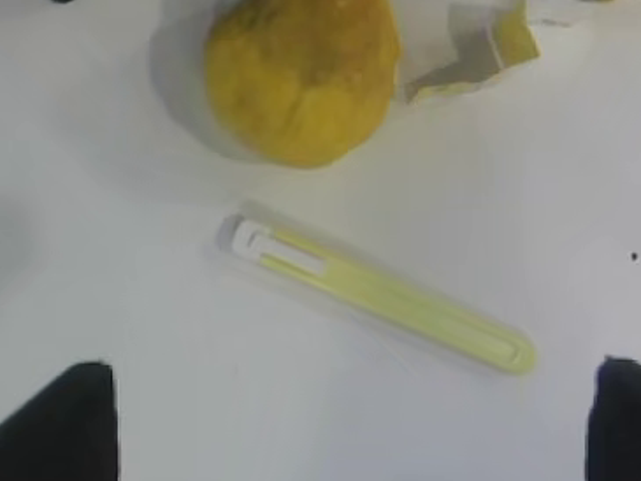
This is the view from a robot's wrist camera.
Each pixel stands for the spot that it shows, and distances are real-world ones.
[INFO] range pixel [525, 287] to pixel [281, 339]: 100 mm.
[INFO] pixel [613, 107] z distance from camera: 353 mm.
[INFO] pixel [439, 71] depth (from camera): 346 mm.
